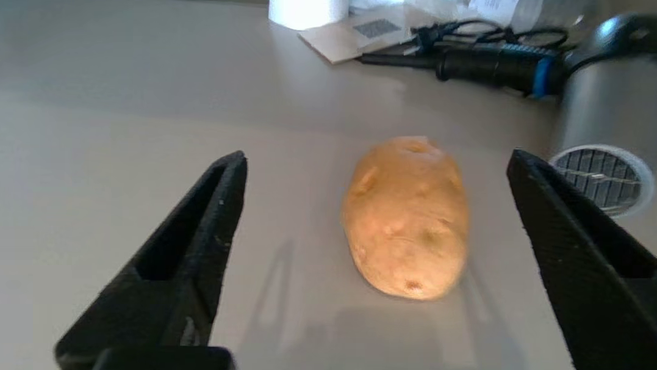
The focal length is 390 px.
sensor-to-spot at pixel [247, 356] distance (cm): 17.3
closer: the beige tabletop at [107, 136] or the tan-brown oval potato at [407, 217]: tan-brown oval potato
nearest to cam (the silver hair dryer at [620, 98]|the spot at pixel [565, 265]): spot at pixel [565, 265]
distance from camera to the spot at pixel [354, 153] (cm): 27.8
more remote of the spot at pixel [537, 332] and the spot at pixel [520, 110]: spot at pixel [520, 110]
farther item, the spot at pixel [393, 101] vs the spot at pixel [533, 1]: spot at pixel [533, 1]
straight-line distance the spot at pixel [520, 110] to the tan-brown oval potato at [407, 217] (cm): 21.7
